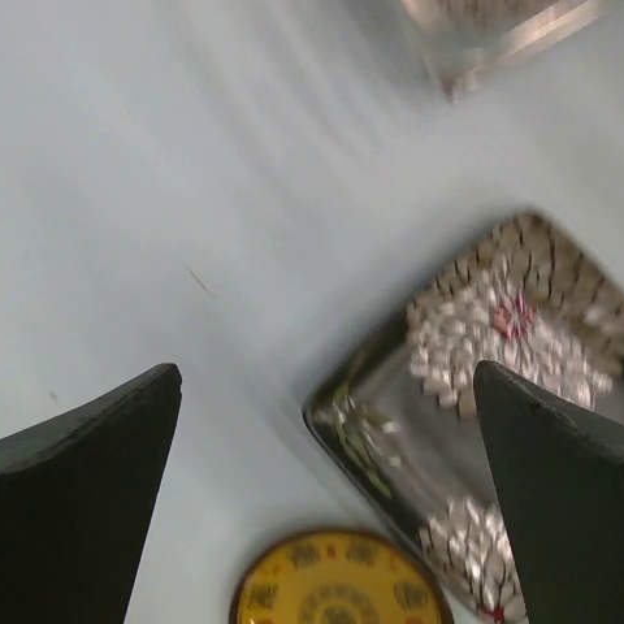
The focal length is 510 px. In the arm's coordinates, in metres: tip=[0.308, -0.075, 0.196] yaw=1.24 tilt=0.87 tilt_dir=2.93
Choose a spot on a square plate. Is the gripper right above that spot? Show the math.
Square plate: at (523, 302)
Going straight down, the gripper lands at: (368, 338)
Gap right in the picture: about 0.093 m
Gap up in the picture: about 0.020 m
Picture right, in the arm's axes = (cos(yaw), sin(yaw)) = (cos(1.24), sin(1.24)) = (0.325, 0.946)
Picture up, in the arm's axes = (-sin(yaw), cos(yaw)) = (-0.946, 0.325)
Move = gap right * picture right + gap up * picture up = 0.093 * (0.325, 0.946) + 0.020 * (-0.946, 0.325) = (0.011, 0.094) m
Goal = tip + move = (0.308, -0.075) + (0.011, 0.094) = (0.319, 0.019) m
Distance to move = sqrt(0.011^2 + 0.094^2) = 0.095 m
Lined up (within 0.02 m)? 0.095 >= 0.02, so no
